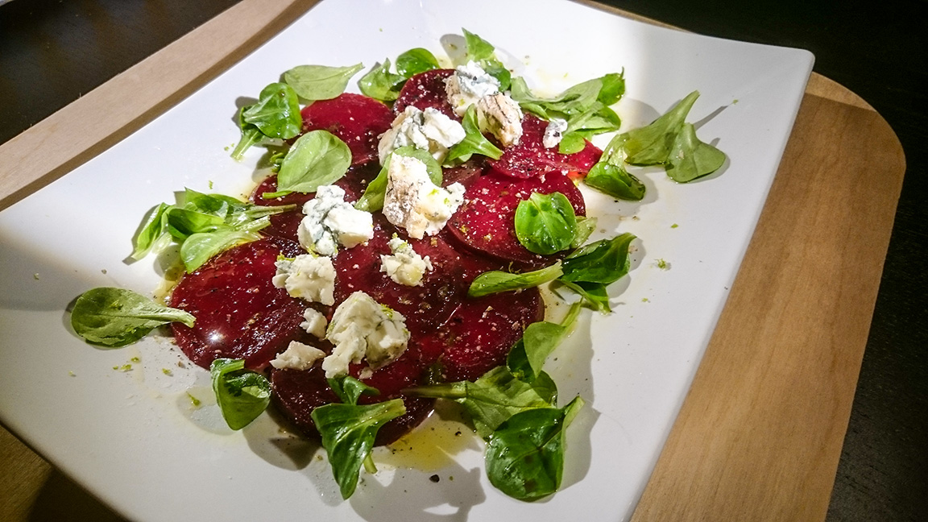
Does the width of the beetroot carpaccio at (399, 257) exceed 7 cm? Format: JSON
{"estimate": true}

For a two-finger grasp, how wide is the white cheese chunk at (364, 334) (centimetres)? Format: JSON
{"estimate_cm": 2.9}

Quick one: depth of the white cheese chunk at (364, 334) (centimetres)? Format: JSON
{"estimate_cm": 24.1}

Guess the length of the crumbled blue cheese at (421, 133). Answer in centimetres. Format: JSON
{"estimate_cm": 3.3}

